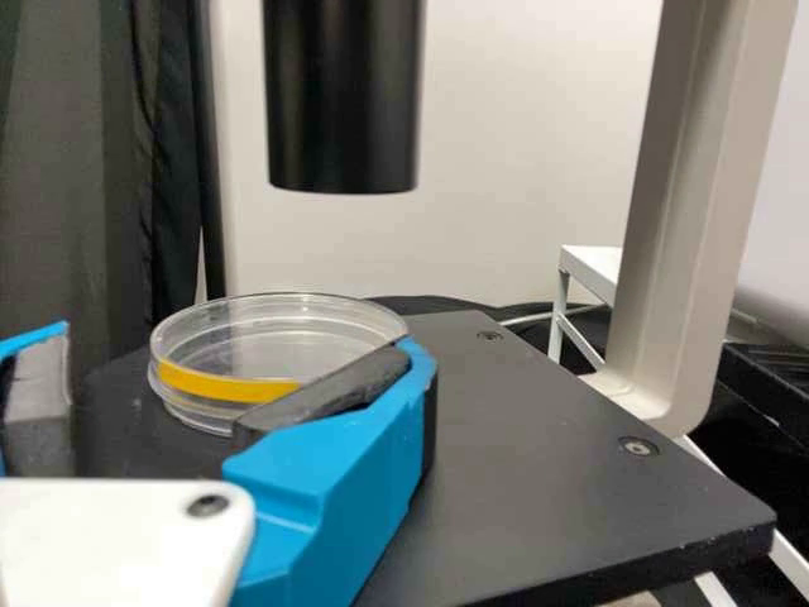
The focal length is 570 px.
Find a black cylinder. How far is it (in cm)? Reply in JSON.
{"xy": [344, 57], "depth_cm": 14.1}
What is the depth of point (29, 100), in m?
0.655
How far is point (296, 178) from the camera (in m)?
0.153
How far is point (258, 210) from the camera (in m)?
0.900
